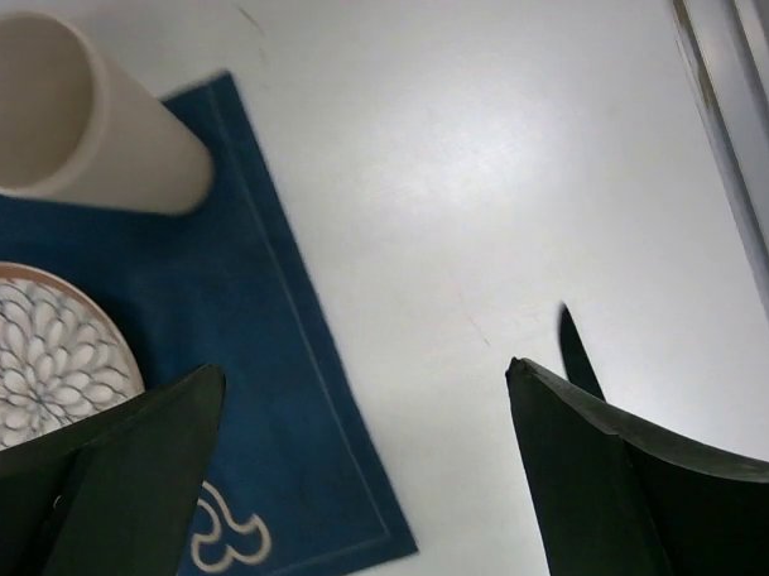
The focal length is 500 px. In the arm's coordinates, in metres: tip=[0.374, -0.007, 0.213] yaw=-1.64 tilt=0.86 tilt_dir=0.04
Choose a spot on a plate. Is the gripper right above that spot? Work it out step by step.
Plate: at (39, 360)
Where the gripper would land: (412, 328)
Offset right in the picture ≈ -0.275 m
Offset up in the picture ≈ -0.022 m
Picture right, in the arm's axes = (cos(yaw), sin(yaw)) = (cos(-1.64), sin(-1.64)) = (-0.069, -0.998)
Picture up, in the arm's axes = (-sin(yaw), cos(yaw)) = (0.998, -0.069)
Move = offset right × picture right + offset up × picture up = -0.275 × (-0.069, -0.998) + (-0.022) × (0.998, -0.069) = (-0.003, 0.276) m
Goal = tip + move = (0.374, -0.007) + (-0.003, 0.276) = (0.371, 0.269) m
Length of the move = √((-0.003)² + 0.276²) = 0.276 m
Lined up (within 0.02 m)? 0.276 ≥ 0.02, so no
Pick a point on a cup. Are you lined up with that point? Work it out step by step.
Cup: at (77, 120)
Where the gripper would land: (412, 328)
Offset right in the picture ≈ -0.177 m
Offset up in the picture ≈ 0.122 m
Picture right, in the arm's axes = (cos(yaw), sin(yaw)) = (cos(-1.64), sin(-1.64)) = (-0.069, -0.998)
Picture up, in the arm's axes = (-sin(yaw), cos(yaw)) = (0.998, -0.069)
Move = offset right × picture right + offset up × picture up = -0.177 × (-0.069, -0.998) + 0.122 × (0.998, -0.069) = (0.134, 0.168) m
Goal = tip + move = (0.374, -0.007) + (0.134, 0.168) = (0.508, 0.161) m
Length of the move = √(0.134² + 0.168²) = 0.215 m
Lined up (within 0.02 m)? 0.215 ≥ 0.02, so no
